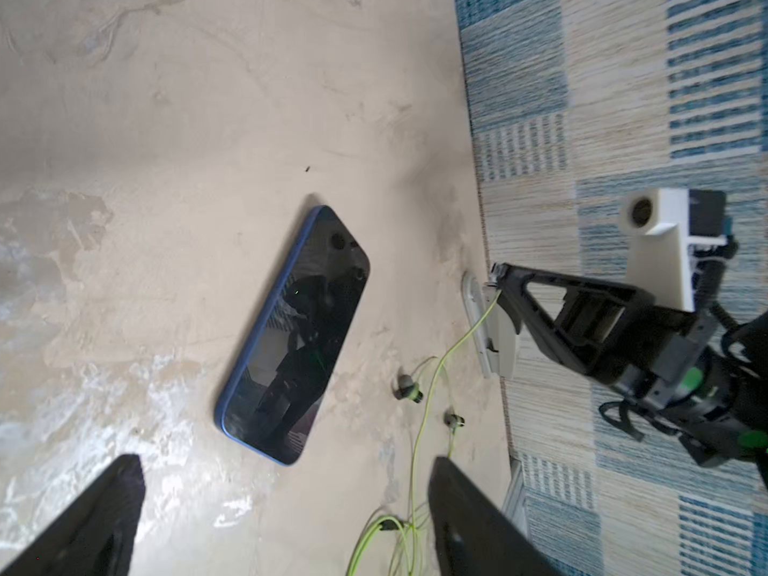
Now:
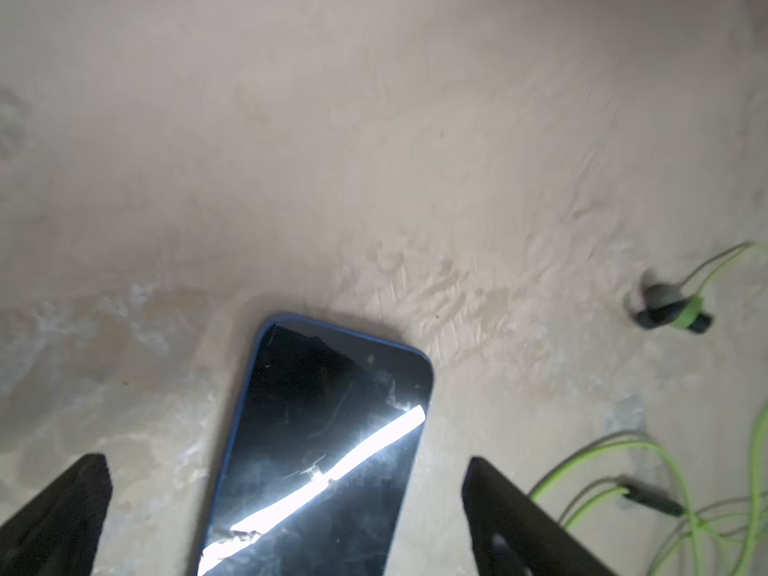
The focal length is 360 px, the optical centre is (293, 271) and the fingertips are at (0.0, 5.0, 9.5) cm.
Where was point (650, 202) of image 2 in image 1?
[403, 331]
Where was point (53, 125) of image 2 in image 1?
[125, 232]
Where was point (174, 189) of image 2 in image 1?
[194, 289]
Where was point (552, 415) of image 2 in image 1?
[358, 450]
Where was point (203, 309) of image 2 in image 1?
[197, 376]
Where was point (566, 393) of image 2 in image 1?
[365, 436]
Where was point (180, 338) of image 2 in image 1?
[179, 396]
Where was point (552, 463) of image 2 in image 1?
[357, 479]
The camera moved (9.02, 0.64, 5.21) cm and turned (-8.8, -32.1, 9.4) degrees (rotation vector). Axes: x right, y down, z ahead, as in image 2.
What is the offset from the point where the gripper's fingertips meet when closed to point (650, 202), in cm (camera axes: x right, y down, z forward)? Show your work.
Same point in image 1: (403, 331)
Lens distortion: small
Corrected for the turn = (403, 331) rotated by (8.8, 32.1, -9.4) degrees = (713, 239)
Shift in x = 713 - 650 = 63 px
Pixels from centre = 713 - 293 = 420 px
Depth = (focal length * move right - pixels from centre * move ahead) / shift = (360 * 9.02 - 420 * 5.21) / 63 = (3247.2 - 2188.2) / 63 = 1059 / 63 = 16.8 cm
Right of the camera: about 16.8 cm
Down from the camera: about -3.0 cm
Offset = (right, down, depth) - fingertips = (16.8, -3.0, 16.8) - (0.0, 5.0, 9.5) = (16.8, -8.0, 7.3) cm
Between the fingers? no
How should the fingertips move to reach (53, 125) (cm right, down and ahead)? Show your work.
Same point in image 1: (125, 232)
Lens distortion: small
Corrected for the turn = (125, 232) rotated by (8.8, 32.1, -9.4) degrees = (328, 190)
Shift in x = 328 - 53 = 275 px
Pixels from centre = 328 - 293 = 35 px
Depth = (focal length * move right - pixels from centre * move ahead) / shift = (360 * 9.02 - 35 * 5.21) / 275 = (3247.2 - 182.35) / 275 = 3064.85 / 275 = 11.1 cm
Right of the camera: about -7.3 cm
Down from the camera: about -4.3 cm
Offset = (right, down, depth) - fingertips = (-7.3, -4.3, 11.1) - (0.0, 5.0, 9.5) = (-7.3, -9.3, 1.6) cm
Between the fingers? no
